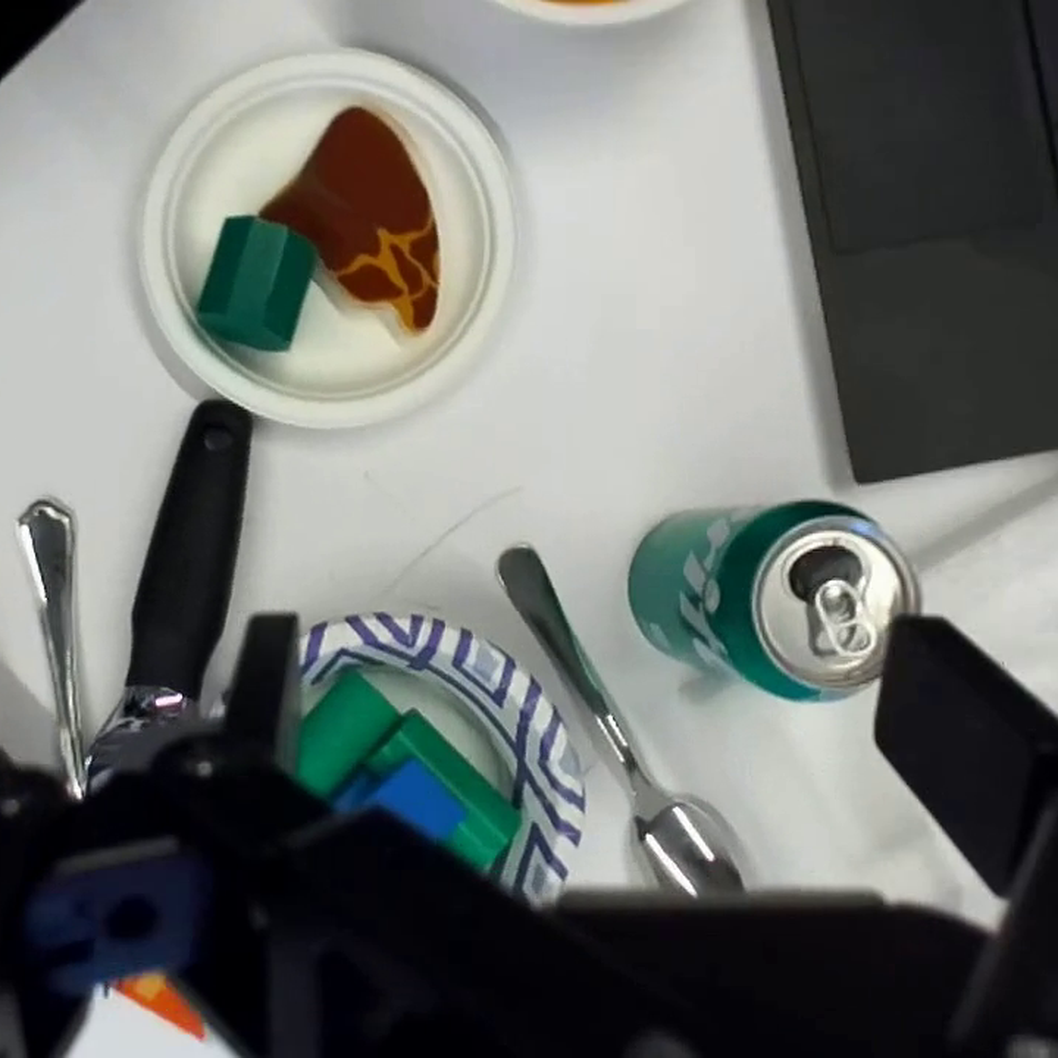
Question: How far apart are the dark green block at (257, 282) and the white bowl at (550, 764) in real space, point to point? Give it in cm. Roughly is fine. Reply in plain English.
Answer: distance from the dark green block to the white bowl is roughly 21 centimetres

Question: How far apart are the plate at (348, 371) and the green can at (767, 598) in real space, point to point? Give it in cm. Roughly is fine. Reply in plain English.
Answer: distance from the plate to the green can is roughly 19 centimetres

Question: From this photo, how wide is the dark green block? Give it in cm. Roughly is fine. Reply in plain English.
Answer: To fit around the dark green block, the fingers should spread 4 centimetres.

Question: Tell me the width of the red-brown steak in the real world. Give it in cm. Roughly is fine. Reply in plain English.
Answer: For the red-brown steak, the width is 7 centimetres.

